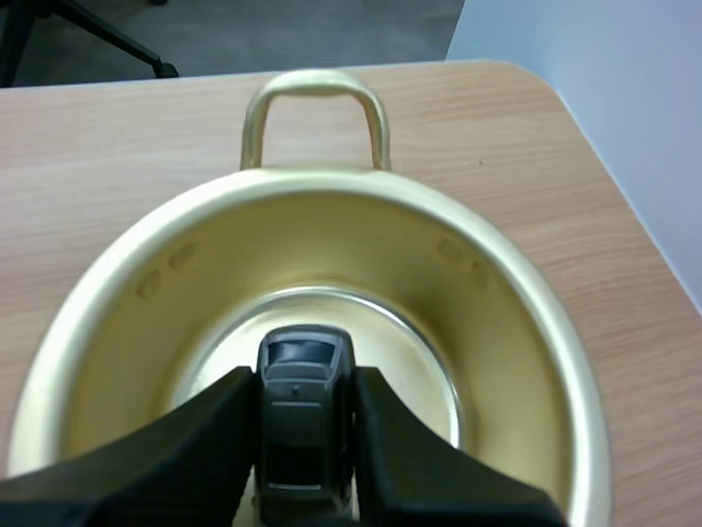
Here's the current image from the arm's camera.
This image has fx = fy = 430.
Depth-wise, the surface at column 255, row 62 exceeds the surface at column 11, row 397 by one hundred one centimetres.
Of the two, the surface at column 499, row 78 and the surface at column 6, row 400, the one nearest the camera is the surface at column 6, row 400.
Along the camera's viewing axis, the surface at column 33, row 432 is eleven centimetres out.
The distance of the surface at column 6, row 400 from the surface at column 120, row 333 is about nine centimetres.
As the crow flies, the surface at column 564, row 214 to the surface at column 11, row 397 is twenty-nine centimetres.
